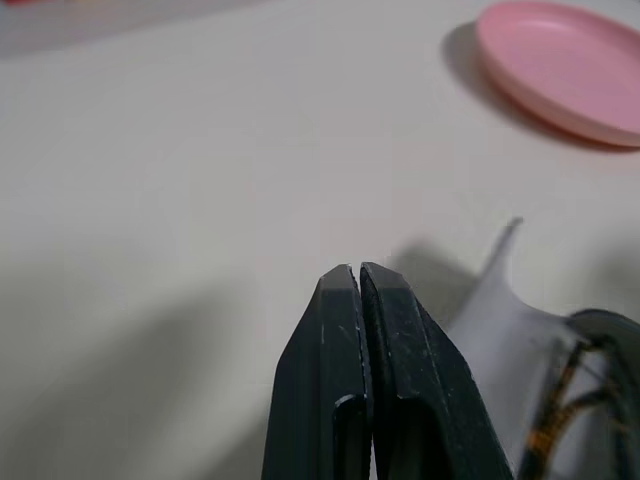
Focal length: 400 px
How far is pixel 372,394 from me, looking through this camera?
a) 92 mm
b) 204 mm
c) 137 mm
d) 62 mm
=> d
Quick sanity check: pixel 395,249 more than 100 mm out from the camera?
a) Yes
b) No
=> a
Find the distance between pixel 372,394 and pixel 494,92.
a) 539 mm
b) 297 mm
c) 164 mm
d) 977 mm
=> b
